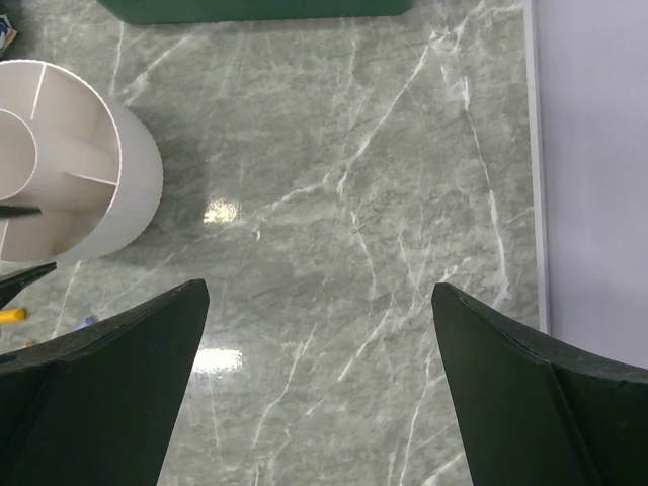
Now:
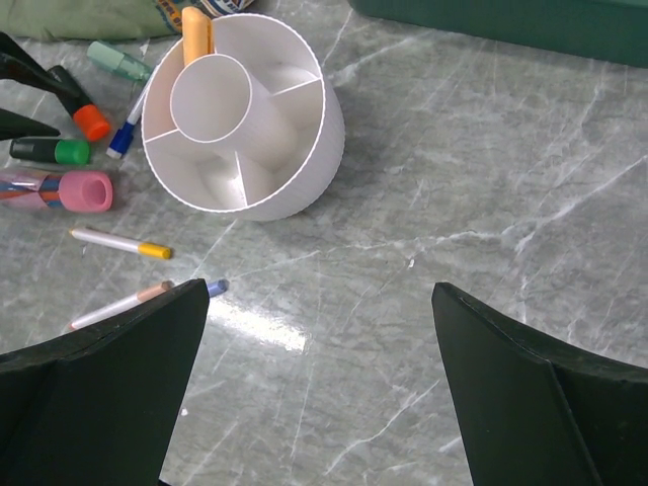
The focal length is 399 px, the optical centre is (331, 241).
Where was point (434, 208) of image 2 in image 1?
[260, 179]
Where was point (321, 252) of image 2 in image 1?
[176, 254]
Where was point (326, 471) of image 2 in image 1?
[253, 443]
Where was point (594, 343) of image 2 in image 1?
[420, 244]
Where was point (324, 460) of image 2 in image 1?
[247, 435]
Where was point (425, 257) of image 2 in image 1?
[268, 225]
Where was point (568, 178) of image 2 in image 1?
[357, 120]
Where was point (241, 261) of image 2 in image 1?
[102, 292]
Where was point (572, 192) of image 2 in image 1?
[364, 130]
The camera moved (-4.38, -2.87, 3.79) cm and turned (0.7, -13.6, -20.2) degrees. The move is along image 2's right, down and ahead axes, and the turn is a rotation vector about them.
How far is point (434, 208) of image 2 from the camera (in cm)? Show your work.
In image 1: (260, 179)
Lens distortion: small
Without the rotation = (260, 179) rotated by (-0.7, 13.6, 20.2) degrees = (378, 180)
Disparity in x = 378 − 434 = -56 px
Pixels from centre = 378 − 331 = 47 px
Depth = (focal length × move right − pixels from centre × move ahead) ÷ disparity = (399 × (-4.38) − 47 × 3.79) ÷ (-56) = (-1747.62 − 178.13) ÷ (-56) = -1925.75 ÷ (-56) = 34.4 cm
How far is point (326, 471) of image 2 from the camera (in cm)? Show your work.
In image 1: (253, 443)
Lens distortion: small
Without the rotation = (253, 443) rotated by (-0.7, 13.6, 20.2) degrees = (283, 419)
Disparity in y = 419 − 471 = -52 px
Pixels from centre = 419 − 241 = 178 px
Depth = (focal length × move down − pixels from centre × move ahead) ÷ disparity = (399 × (-2.87) − 178 × 3.79) ÷ (-52) = (-1145.13 − 674.62) ÷ (-52) = -1819.75 ÷ (-52) = 35.0 cm
